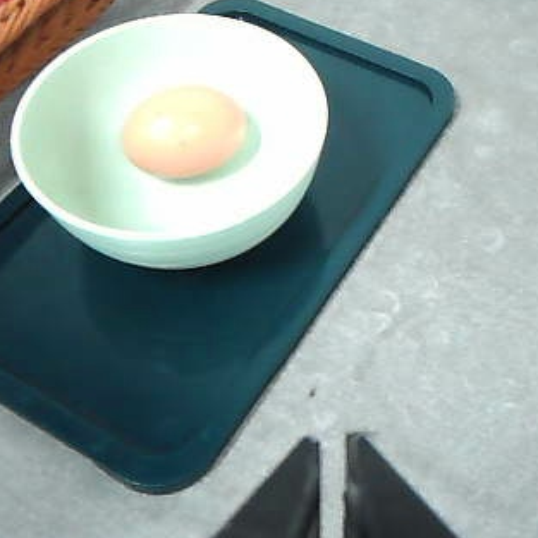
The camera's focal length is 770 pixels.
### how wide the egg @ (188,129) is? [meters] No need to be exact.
0.06 meters

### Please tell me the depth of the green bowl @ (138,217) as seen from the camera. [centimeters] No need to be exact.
37 centimeters

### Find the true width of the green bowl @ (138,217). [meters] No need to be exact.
0.13 meters

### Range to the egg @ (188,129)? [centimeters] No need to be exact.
37 centimeters

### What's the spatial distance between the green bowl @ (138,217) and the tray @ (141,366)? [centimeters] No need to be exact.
8 centimeters

